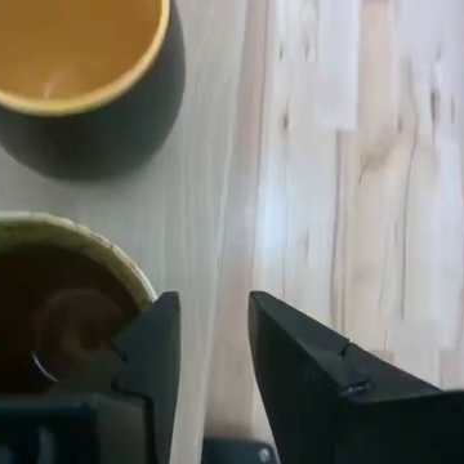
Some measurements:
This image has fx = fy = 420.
**Question:** How far away along the pointing direction is the olive-brown mug at column 5, row 316 from the gripper fingertips, in centimetres? Format: JSON
**Answer:** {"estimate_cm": 7.4}

**Question:** The olive-brown mug at column 5, row 316 relative to the end effector axis, up/down, as seen from the wrist camera, in centimetres? Format: JSON Positive means down.
**Answer:** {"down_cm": 4.9}

**Question:** How far to the side of the end effector does the olive-brown mug at column 5, row 316 lie, in centimetres? Format: JSON Use signs: + is right.
**Answer:** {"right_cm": -9.0}

